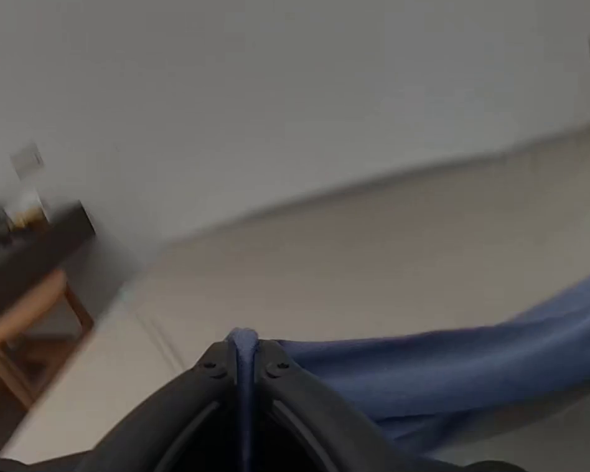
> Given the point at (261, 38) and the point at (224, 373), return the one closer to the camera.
the point at (224, 373)
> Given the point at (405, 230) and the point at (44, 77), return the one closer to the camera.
the point at (405, 230)
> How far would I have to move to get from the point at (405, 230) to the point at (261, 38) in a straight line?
65.5cm
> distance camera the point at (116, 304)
88.7cm
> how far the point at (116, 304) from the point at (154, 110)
60.8cm
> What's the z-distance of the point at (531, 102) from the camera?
93.5cm
